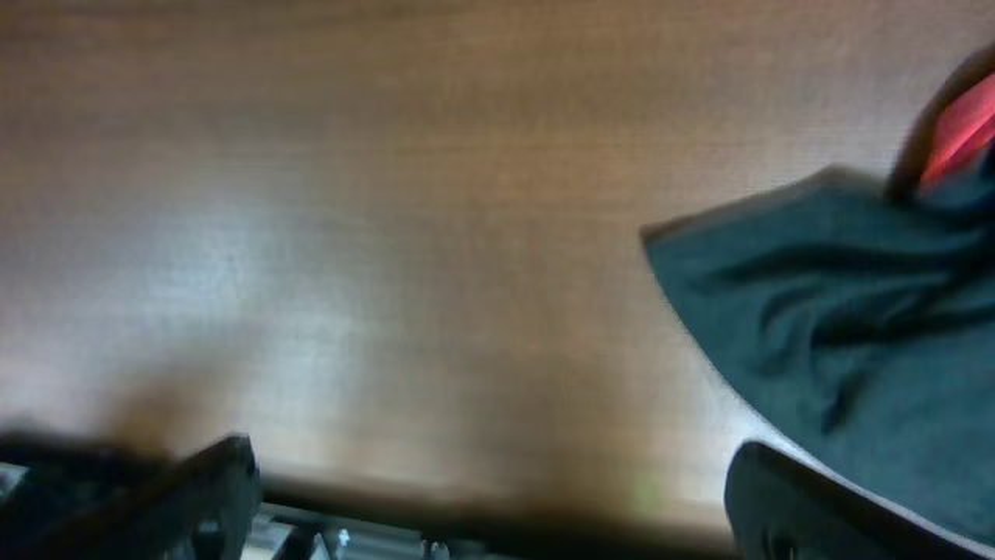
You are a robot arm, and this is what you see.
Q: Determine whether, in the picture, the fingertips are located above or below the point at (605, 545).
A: above
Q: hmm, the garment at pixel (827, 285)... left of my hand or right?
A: right
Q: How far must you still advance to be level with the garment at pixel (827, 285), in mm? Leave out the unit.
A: 113
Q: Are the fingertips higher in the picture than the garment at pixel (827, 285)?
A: no
